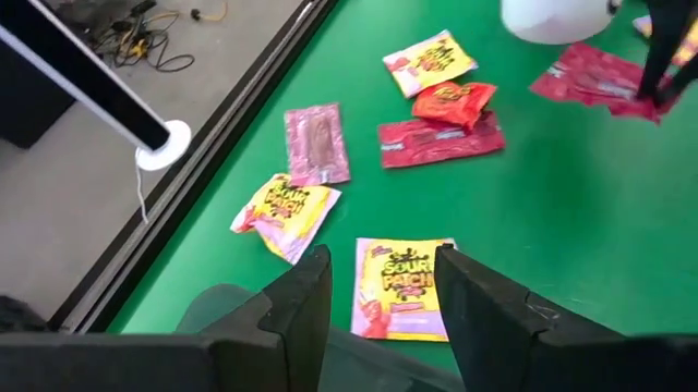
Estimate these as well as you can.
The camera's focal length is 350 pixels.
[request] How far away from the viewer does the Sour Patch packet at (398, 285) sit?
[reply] 27.5 cm
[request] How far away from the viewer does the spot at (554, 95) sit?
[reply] 27.9 cm
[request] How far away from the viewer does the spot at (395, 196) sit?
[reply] 32.3 cm
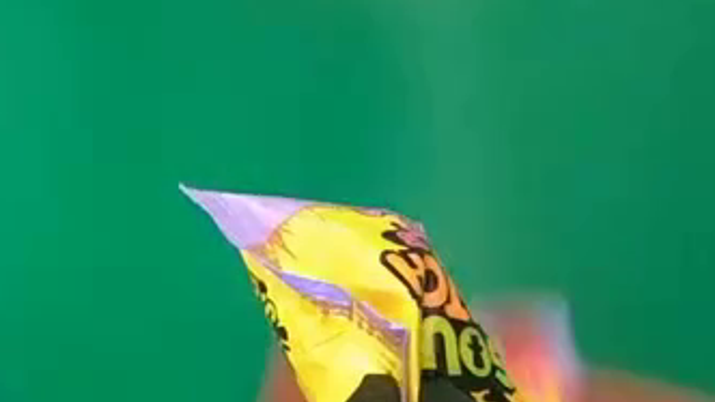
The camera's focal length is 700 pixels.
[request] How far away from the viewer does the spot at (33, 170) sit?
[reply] 30.5 cm
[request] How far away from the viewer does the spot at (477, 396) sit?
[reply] 10.9 cm
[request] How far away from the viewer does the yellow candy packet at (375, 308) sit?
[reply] 11.0 cm
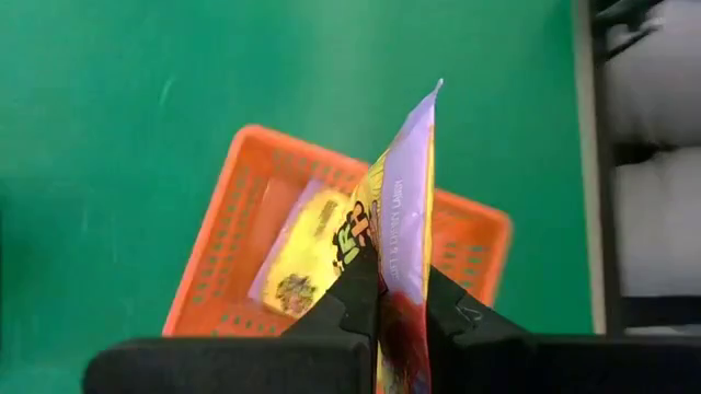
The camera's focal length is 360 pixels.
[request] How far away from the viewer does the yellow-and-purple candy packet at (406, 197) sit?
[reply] 7.7 cm
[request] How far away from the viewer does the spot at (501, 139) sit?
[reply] 26.4 cm
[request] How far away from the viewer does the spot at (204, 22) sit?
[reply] 23.4 cm
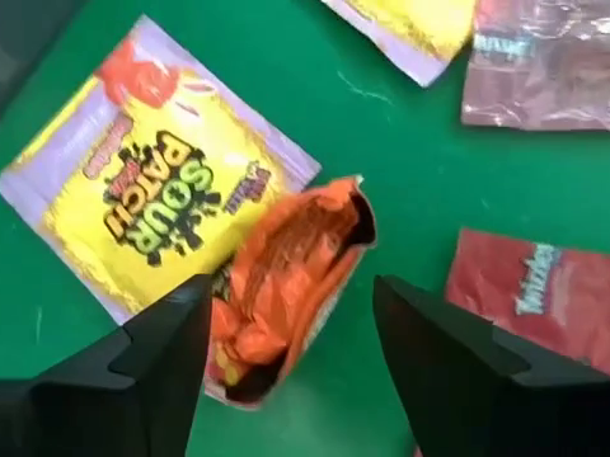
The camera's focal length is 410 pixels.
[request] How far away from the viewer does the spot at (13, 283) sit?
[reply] 14.0 cm
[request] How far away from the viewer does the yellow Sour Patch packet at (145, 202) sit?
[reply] 13.3 cm
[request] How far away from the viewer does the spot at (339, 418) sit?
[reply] 13.1 cm
